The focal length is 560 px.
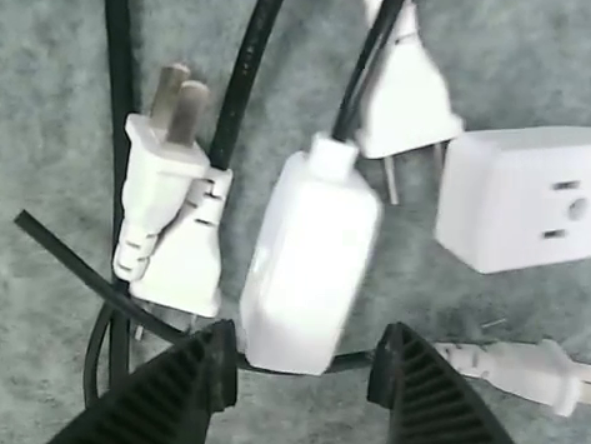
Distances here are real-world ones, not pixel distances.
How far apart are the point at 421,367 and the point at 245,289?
0.053 metres

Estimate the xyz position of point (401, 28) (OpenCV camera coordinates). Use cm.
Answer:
(2.3, -4.3, 12.8)

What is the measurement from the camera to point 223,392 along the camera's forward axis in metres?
0.118

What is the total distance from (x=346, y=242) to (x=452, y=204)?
0.099ft

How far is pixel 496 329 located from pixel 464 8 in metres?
0.097

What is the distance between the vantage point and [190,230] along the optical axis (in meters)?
0.141

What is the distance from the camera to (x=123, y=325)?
0.155 meters

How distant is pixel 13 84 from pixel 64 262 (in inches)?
1.73

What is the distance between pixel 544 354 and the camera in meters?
0.179

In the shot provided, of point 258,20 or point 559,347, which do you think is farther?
point 559,347

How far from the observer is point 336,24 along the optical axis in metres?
0.127

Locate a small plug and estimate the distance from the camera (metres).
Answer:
[526, 375], 0.174 metres

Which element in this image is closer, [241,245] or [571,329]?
[241,245]

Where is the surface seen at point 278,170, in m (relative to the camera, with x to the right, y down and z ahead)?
(-0.004, -0.013, 0.140)

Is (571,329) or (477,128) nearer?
(477,128)

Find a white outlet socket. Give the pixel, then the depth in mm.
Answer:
(540, 193), 131 mm

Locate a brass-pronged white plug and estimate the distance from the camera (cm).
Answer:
(168, 205), 13.2 cm

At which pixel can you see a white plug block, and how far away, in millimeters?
[309, 255], 130 millimeters

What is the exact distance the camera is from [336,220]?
128 mm

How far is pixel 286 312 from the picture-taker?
13.4cm

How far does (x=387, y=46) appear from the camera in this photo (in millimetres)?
129
